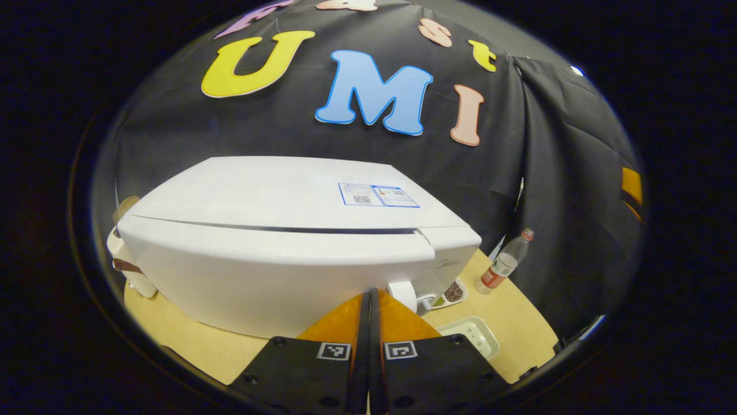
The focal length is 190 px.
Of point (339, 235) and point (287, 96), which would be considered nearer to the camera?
point (339, 235)

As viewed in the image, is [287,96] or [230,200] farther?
[287,96]

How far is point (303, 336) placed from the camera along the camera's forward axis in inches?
2.88

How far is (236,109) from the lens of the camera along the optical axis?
1.060 ft

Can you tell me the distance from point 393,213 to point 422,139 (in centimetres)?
51.4

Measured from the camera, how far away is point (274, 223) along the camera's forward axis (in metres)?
0.12

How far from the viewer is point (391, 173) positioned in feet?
1.01

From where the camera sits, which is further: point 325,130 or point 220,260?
point 325,130

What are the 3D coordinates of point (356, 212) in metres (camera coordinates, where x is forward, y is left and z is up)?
(0.161, 0.010, -0.001)

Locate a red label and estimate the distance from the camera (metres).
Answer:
(493,276), 0.348 metres

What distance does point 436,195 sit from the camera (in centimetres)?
67.2

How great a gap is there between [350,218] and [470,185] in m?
0.71

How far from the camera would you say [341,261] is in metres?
0.11

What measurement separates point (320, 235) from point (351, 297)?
0.07 meters

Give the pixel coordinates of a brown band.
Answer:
[129,268]

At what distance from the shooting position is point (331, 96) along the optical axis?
1.378ft

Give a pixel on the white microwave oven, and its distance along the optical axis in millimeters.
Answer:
(276, 253), 100 millimeters

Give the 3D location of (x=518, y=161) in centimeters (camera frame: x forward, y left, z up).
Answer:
(60.2, -68.8, 26.5)

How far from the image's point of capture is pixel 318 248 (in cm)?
11.2

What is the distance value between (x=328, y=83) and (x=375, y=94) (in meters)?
0.15
